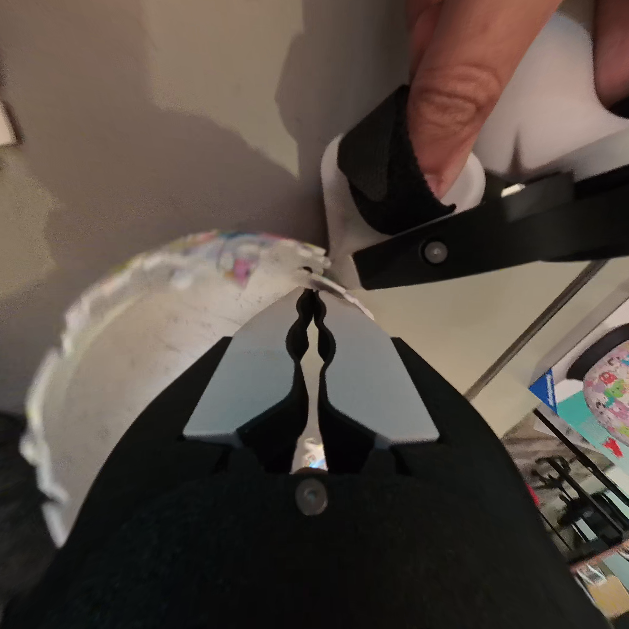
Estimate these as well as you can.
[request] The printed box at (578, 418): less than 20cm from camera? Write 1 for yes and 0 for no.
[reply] 0
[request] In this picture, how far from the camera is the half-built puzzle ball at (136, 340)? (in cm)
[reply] ~11.0cm
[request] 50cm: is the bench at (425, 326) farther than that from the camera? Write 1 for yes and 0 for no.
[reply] 0
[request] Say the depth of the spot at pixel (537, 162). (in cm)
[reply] ~6.9cm
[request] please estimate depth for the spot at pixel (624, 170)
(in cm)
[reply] ~5.0cm
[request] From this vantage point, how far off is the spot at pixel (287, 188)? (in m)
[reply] ~0.131m
